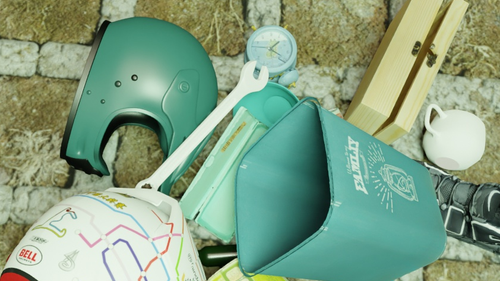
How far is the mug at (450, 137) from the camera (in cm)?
83.6
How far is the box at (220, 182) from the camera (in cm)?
81.2
